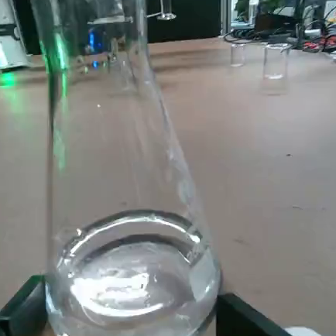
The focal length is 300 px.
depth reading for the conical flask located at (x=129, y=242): 6.6 inches
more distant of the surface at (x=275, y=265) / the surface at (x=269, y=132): the surface at (x=269, y=132)
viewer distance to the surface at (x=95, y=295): 5.3 inches
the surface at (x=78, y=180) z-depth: 10.3 inches
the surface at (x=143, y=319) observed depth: 4.9 inches
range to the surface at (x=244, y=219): 7.9 inches
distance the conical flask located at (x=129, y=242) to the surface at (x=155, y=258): 0.8 inches
